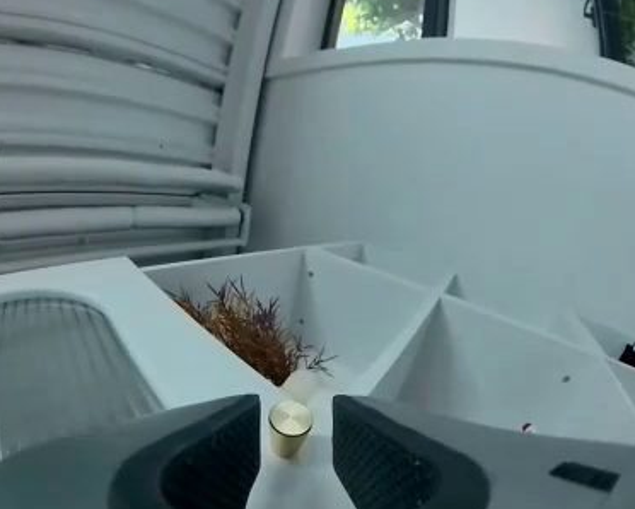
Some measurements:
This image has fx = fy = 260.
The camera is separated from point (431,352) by 457 mm.
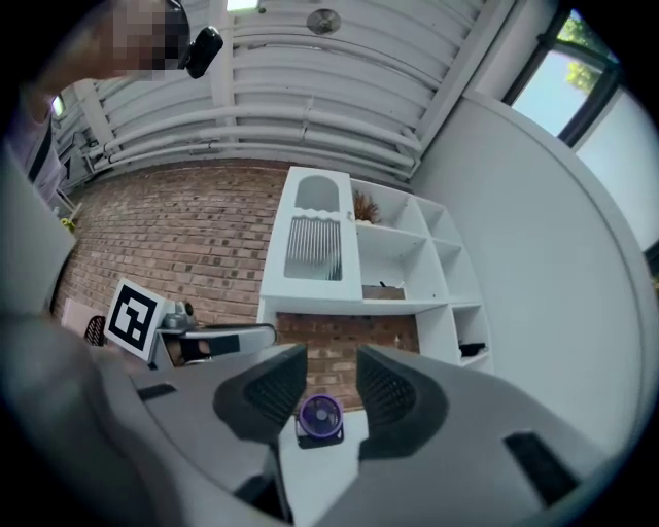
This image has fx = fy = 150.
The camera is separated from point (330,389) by 585 mm.
